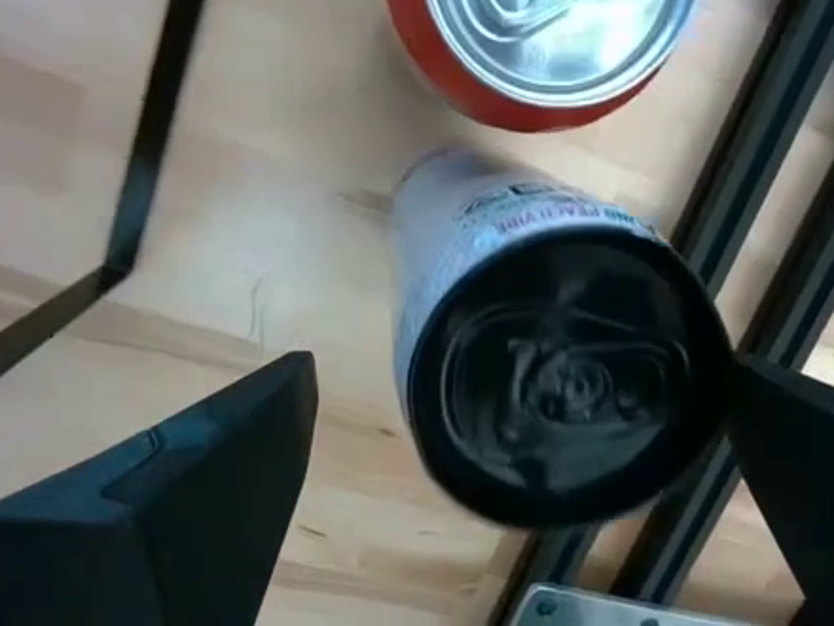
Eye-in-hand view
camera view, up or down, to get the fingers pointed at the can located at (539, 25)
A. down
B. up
B.
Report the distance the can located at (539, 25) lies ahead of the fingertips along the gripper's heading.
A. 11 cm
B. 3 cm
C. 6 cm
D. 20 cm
B.
